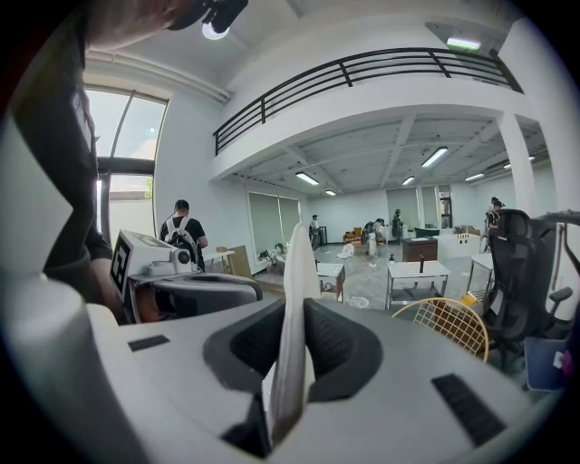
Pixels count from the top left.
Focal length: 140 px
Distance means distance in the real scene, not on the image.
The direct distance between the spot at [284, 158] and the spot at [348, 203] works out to 12.1 feet.
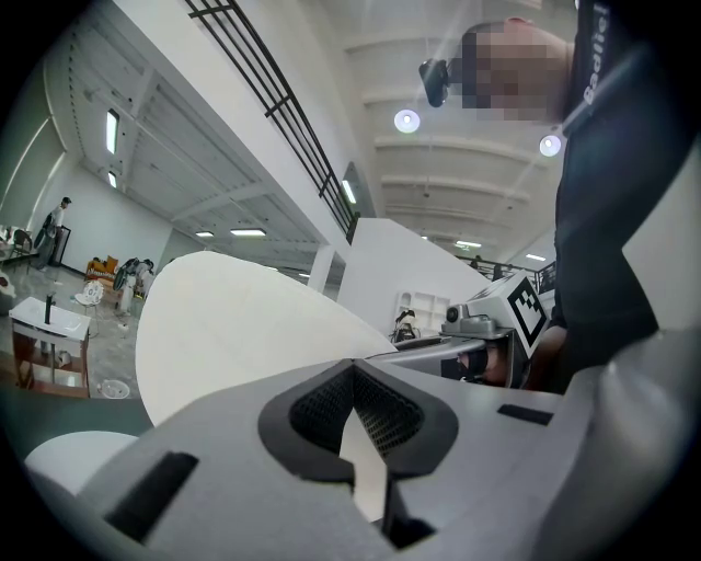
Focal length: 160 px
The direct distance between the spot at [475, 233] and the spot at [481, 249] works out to 4.0 feet.
